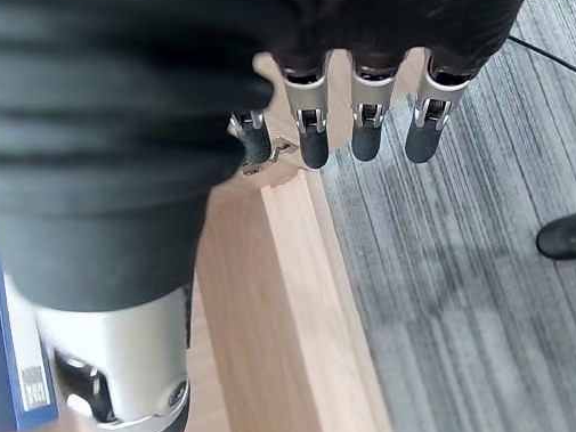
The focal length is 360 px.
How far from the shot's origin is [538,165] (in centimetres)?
56.1

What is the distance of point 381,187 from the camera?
0.688 m

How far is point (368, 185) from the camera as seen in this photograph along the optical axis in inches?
27.62

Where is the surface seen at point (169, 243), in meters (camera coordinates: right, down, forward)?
(-0.024, 0.006, 0.073)

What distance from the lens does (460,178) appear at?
61.7 cm

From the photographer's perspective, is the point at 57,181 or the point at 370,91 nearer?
the point at 57,181

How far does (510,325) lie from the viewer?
1.816ft

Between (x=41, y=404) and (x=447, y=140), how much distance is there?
26.43 inches

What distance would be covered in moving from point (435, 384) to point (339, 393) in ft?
0.551

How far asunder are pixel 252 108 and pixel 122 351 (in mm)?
61

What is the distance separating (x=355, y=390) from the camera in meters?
0.598

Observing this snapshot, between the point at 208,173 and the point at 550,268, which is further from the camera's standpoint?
the point at 550,268

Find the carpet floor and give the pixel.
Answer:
[500, 233]

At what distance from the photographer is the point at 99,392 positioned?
0.082m

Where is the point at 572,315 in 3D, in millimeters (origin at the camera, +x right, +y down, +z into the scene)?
(428, 149, 516)

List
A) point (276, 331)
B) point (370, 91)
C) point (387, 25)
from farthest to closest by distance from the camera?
point (276, 331) > point (370, 91) > point (387, 25)

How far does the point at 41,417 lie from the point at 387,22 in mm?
413

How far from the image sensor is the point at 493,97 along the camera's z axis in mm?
606
